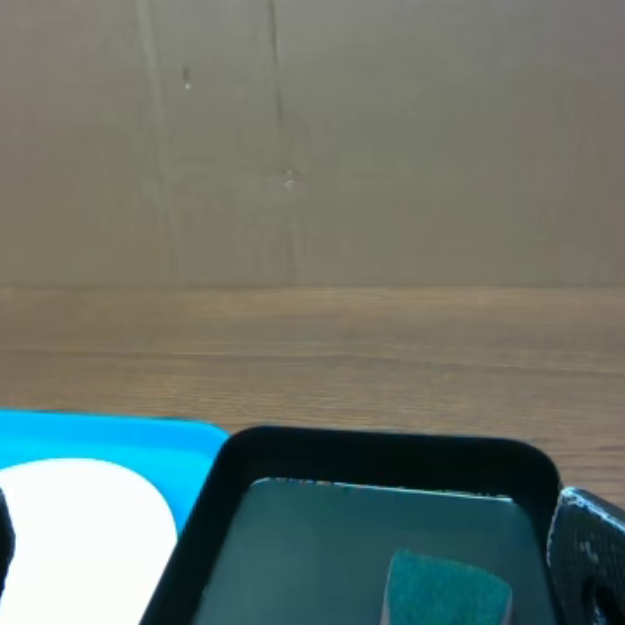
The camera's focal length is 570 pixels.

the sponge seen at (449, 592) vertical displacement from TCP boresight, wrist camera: down 14.7 cm
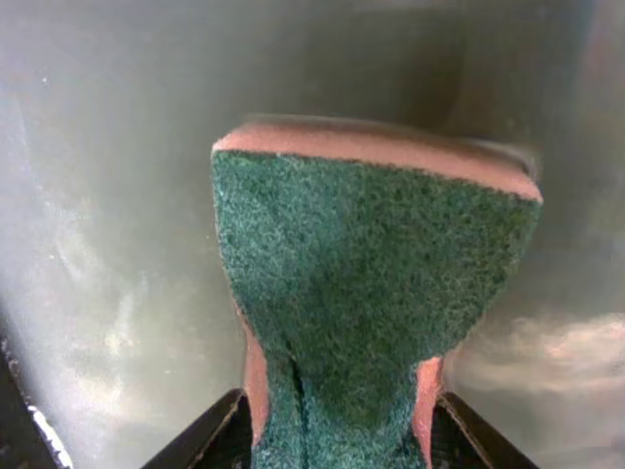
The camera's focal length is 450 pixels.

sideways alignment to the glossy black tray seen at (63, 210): left 6.3 cm
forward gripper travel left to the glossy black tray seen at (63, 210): 2.6 cm
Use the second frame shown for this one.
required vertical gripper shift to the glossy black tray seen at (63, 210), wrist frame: up 3.6 cm
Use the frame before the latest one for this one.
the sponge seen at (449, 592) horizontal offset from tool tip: right 7.6 cm
